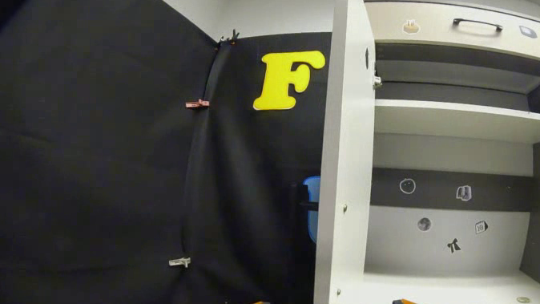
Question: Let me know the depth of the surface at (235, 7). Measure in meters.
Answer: 1.480

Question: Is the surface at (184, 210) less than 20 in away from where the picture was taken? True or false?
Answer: False.

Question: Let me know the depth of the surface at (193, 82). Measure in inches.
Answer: 41.5

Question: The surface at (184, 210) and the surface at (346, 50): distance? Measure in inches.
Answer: 37.1

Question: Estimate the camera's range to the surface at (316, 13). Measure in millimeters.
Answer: 1175

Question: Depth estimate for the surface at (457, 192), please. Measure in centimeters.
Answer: 56.2

